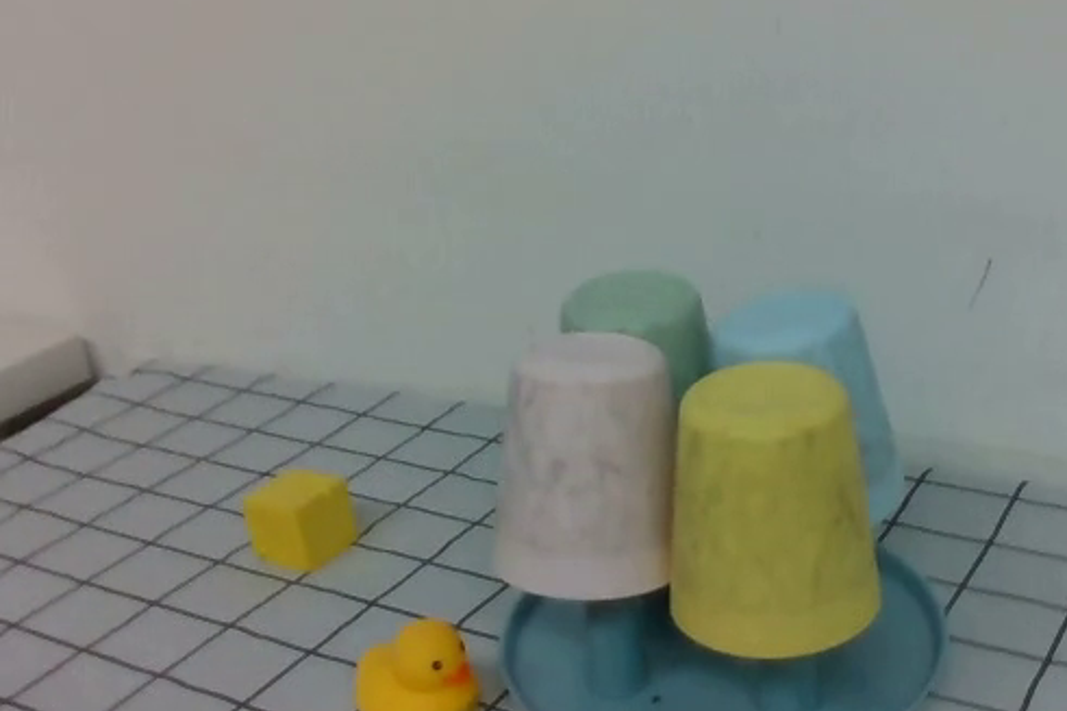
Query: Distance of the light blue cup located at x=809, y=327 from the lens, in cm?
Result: 45.1
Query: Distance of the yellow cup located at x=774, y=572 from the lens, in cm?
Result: 39.0
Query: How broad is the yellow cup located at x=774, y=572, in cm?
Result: 5.9
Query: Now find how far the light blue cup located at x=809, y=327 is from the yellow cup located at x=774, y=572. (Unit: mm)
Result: 102
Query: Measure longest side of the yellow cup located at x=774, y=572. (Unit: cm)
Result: 9.1
